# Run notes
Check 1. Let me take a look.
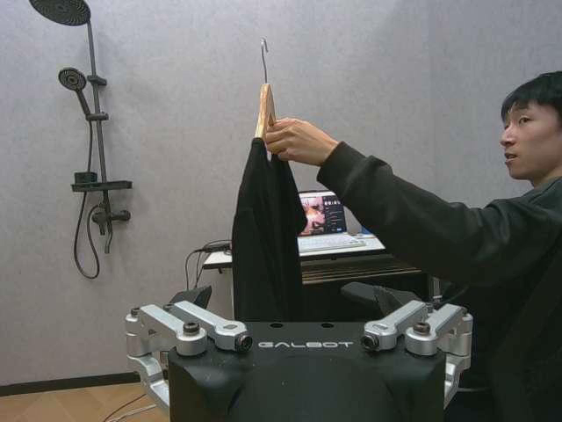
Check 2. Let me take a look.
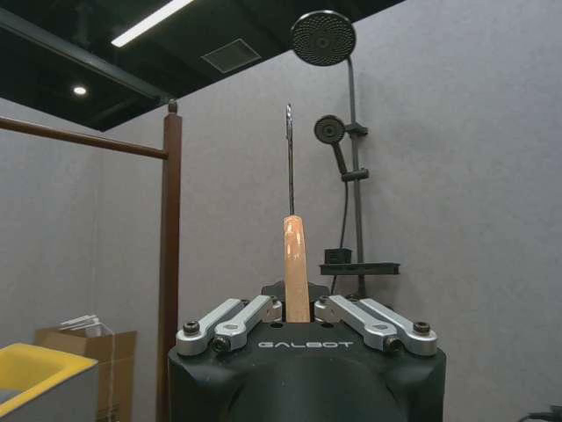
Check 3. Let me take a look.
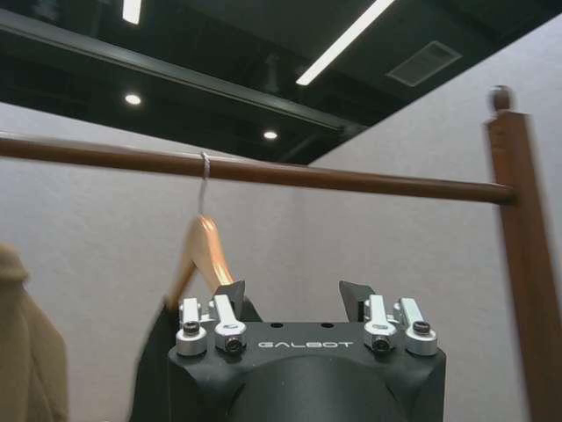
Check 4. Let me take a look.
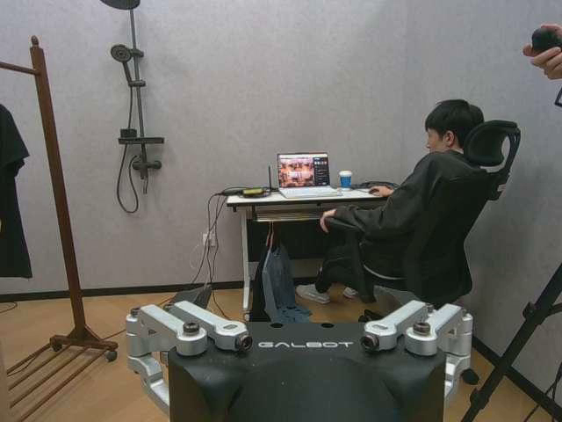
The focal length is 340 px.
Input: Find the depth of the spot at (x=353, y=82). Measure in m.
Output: 2.38 m
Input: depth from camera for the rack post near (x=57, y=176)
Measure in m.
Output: 1.59 m
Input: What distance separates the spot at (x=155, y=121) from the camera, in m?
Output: 2.31 m
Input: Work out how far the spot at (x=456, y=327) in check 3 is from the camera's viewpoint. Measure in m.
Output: 0.80 m
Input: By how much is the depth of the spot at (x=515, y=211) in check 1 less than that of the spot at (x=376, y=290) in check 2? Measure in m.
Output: 0.74 m
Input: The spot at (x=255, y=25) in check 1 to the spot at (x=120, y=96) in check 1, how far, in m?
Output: 0.82 m
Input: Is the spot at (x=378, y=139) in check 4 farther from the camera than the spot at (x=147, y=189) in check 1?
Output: yes
